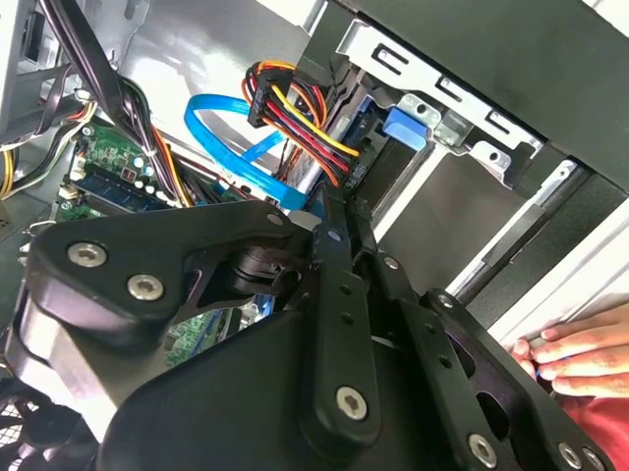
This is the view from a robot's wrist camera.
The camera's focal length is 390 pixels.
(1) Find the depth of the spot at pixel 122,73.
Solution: Looks like 29.0 cm.
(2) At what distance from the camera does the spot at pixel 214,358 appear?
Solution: I'd estimate 7.0 cm.
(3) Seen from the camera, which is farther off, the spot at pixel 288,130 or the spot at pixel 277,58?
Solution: The farther one is the spot at pixel 277,58.
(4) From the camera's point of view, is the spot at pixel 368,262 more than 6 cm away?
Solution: yes
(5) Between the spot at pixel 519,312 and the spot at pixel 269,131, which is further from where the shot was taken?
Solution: Looks like the spot at pixel 519,312.
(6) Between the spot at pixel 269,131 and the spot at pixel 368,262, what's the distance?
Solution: Approximately 20.9 cm.
